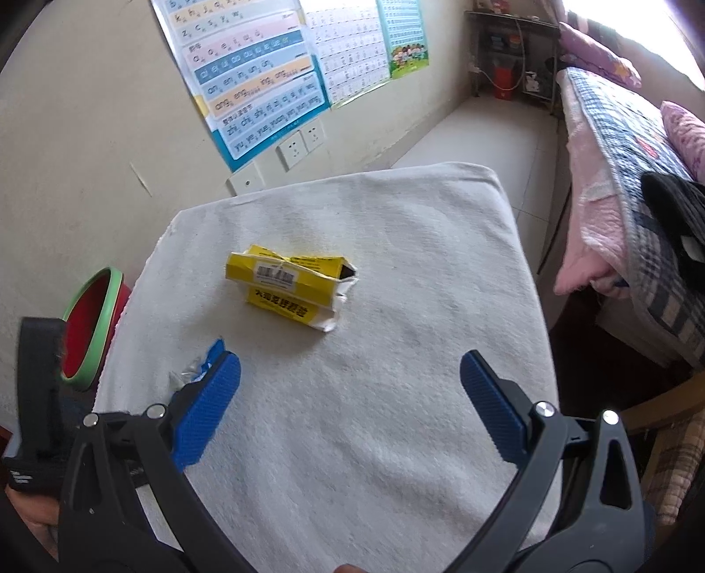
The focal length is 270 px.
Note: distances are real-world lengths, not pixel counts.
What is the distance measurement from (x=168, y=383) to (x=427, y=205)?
14.28 inches

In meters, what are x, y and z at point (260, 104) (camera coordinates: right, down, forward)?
(-0.237, -0.449, 0.571)

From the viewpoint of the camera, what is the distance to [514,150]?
1094mm

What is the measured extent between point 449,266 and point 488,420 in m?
0.188

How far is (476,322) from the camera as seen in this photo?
0.697 ft

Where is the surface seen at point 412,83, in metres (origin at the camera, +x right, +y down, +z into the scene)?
(0.287, -0.918, 1.019)

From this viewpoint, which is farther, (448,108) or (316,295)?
(448,108)

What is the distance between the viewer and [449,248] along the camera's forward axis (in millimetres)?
263

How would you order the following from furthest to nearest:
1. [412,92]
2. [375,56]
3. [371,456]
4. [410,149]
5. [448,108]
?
[448,108]
[410,149]
[412,92]
[375,56]
[371,456]

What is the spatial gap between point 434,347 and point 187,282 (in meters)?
0.314

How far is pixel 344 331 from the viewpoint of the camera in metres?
0.236

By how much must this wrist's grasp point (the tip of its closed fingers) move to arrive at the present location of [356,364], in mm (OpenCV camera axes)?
(3, 35, 86)

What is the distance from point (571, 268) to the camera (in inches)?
10.38

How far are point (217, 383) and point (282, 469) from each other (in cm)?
14.0

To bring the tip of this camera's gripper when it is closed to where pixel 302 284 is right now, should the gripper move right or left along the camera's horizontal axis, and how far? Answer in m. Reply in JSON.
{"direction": "left", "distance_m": 0.042}

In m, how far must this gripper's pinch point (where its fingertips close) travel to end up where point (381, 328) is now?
0.104

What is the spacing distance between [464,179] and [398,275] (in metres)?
0.171

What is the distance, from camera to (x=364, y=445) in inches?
6.87

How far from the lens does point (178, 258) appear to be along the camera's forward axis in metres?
0.356

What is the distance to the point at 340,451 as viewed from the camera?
0.574 ft

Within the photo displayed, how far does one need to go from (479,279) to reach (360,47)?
37.03 inches

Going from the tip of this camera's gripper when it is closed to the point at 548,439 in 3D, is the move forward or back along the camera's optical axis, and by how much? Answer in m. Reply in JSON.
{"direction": "back", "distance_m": 0.081}

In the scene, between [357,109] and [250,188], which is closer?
[250,188]

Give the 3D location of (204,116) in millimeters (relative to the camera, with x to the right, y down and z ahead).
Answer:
(-338, -370, 472)

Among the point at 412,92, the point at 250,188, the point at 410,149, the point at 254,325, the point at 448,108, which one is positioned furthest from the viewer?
the point at 448,108

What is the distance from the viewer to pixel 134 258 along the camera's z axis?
0.476 m

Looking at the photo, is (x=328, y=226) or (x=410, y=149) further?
(x=410, y=149)
